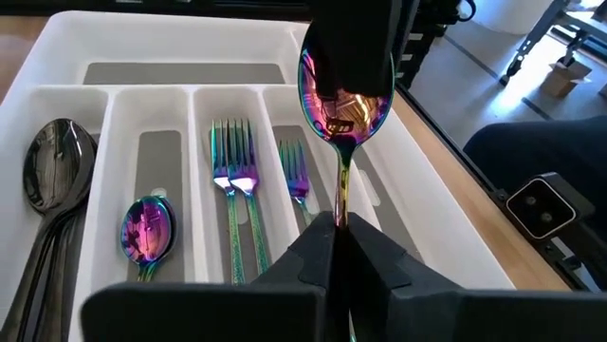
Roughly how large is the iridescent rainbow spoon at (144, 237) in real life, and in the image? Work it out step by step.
Actual span ≈ 4.5 cm
Opposite edges: (138, 265), (155, 197)
Span in the image = √((155 - 138)² + (265 - 197)²) = 70 px
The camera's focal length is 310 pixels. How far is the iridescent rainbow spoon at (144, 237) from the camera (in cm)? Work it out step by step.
Depth = focal length × actual span / span in the image = 310 × 4.5 / 70 = 19.9 cm
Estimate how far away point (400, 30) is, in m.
0.097
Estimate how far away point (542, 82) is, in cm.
265.5
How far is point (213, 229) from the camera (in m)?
0.228
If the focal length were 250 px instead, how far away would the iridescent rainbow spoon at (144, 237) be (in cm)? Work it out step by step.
Depth = focal length × actual span / span in the image = 250 × 4.5 / 70 = 16.1 cm
